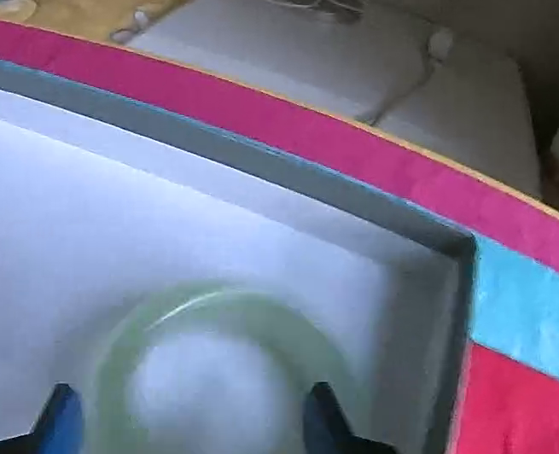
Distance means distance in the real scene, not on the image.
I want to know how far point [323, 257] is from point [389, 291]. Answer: Approximately 2.9 centimetres
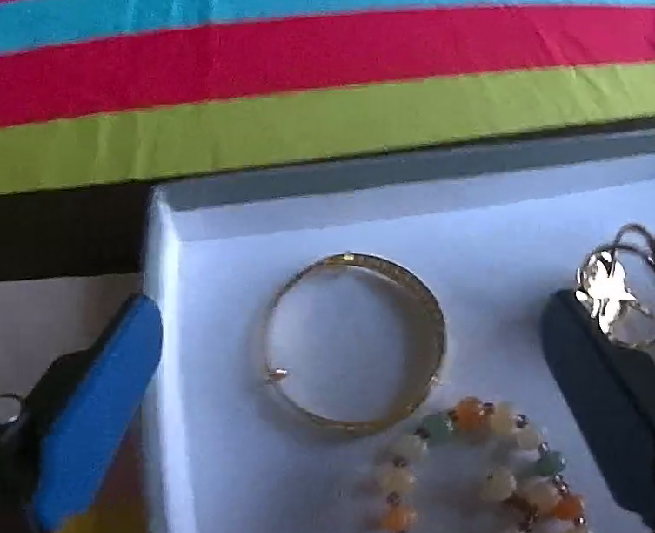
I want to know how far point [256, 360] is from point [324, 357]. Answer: Approximately 2.2 centimetres
